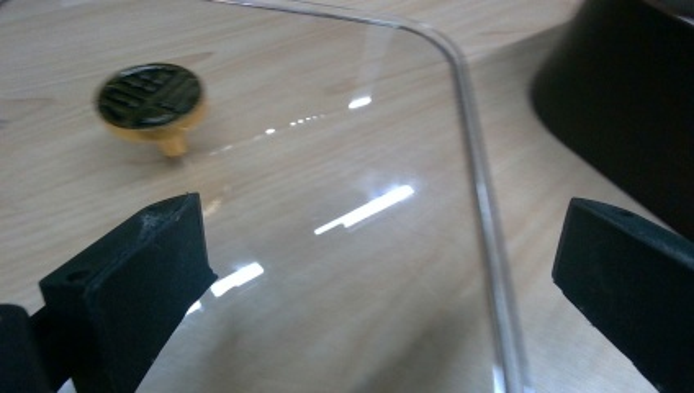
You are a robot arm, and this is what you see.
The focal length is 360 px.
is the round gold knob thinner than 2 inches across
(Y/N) Y
